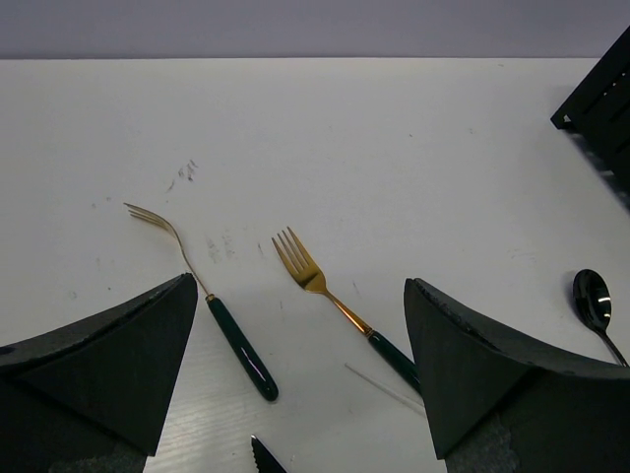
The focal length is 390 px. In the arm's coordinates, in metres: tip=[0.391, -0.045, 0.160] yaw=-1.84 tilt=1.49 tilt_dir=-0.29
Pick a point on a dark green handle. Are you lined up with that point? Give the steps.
Dark green handle: pixel (250, 360)
Spot straight below the gripper: (275, 380)
Error right in the image ≈ -0.018 m
Error up in the image ≈ 0.013 m
Image right, in the arm's axes = (cos(yaw), sin(yaw)) = (cos(-1.84), sin(-1.84)) = (-0.266, -0.964)
Image up, in the arm's axes = (-sin(yaw), cos(yaw)) = (0.964, -0.266)
Move = error right × image right + error up × image up = -0.018 × (-0.266, -0.964) + 0.013 × (0.964, -0.266) = (0.017, 0.014) m
Target = tip + move = (0.391, -0.045) + (0.017, 0.014) = (0.408, -0.031) m
Distance to move = √(0.017² + 0.014²) = 0.022 m
Lined up (within 0.02 m)? 0.022 ≥ 0.02, so no
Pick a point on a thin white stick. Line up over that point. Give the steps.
Thin white stick: pixel (404, 399)
Spot straight below the gripper: (275, 380)
Error right in the image ≈ 0.094 m
Error up in the image ≈ -0.006 m
Image right, in the arm's axes = (cos(yaw), sin(yaw)) = (cos(-1.84), sin(-1.84)) = (-0.266, -0.964)
Image up, in the arm's axes = (-sin(yaw), cos(yaw)) = (0.964, -0.266)
Move = error right × image right + error up × image up = 0.094 × (-0.266, -0.964) + (-0.006) × (0.964, -0.266) = (-0.031, -0.089) m
Target = tip + move = (0.391, -0.045) + (-0.031, -0.089) = (0.360, -0.134) m
Distance to move = √((-0.031)² + (-0.089)²) = 0.094 m
Already lined up (within 0.02 m)? 0.094 ≥ 0.02, so no
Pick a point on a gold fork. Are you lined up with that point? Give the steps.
Gold fork: pixel (302, 268)
Spot straight below the gripper: (275, 380)
Error right in the image ≈ 0.016 m
Error up in the image ≈ 0.091 m
Image right, in the arm's axes = (cos(yaw), sin(yaw)) = (cos(-1.84), sin(-1.84)) = (-0.266, -0.964)
Image up, in the arm's axes = (-sin(yaw), cos(yaw)) = (0.964, -0.266)
Move = error right × image right + error up × image up = 0.016 × (-0.266, -0.964) + 0.091 × (0.964, -0.266) = (0.083, -0.040) m
Target = tip + move = (0.391, -0.045) + (0.083, -0.040) = (0.474, -0.085) m
Distance to move = √(0.083² + (-0.040)²) = 0.092 m
Lined up (within 0.02 m)? 0.092 ≥ 0.02, so no
